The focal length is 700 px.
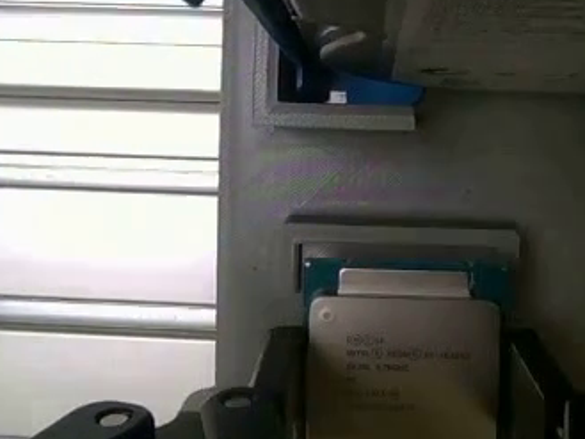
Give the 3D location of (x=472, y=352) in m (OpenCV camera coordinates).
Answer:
(0.037, 0.027, 0.144)

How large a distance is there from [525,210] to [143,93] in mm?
104

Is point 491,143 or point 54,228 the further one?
point 54,228

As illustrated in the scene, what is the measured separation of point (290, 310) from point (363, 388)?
0.128 ft

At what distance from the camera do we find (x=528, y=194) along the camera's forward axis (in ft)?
0.56

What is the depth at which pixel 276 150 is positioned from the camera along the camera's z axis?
0.583 feet

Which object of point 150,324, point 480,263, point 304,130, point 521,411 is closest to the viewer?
point 521,411

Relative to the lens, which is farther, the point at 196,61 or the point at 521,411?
the point at 196,61

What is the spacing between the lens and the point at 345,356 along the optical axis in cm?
14.7

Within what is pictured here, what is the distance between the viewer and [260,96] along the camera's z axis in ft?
0.45

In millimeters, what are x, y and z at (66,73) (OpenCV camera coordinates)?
(-60, -39, 189)

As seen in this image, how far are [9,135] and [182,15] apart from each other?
0.06 metres

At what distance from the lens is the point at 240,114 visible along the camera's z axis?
0.583ft

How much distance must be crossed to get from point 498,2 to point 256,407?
0.226 ft

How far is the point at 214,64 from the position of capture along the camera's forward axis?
0.18m

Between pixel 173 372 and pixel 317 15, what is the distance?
13.7cm

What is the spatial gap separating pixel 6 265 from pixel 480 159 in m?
0.13

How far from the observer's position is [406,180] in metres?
0.17

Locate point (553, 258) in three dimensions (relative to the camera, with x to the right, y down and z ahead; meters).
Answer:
(0.066, 0.010, 0.174)

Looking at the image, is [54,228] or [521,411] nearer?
[521,411]

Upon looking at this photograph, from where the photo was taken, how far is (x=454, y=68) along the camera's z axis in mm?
128

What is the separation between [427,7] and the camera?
0.07 metres

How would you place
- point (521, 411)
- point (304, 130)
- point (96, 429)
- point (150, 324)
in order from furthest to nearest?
point (150, 324), point (304, 130), point (521, 411), point (96, 429)
